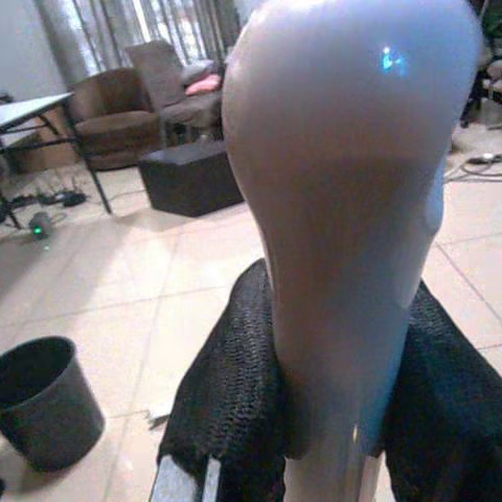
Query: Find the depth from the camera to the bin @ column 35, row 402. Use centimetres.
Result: 87.0 centimetres
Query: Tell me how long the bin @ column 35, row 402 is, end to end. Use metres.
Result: 0.305 metres
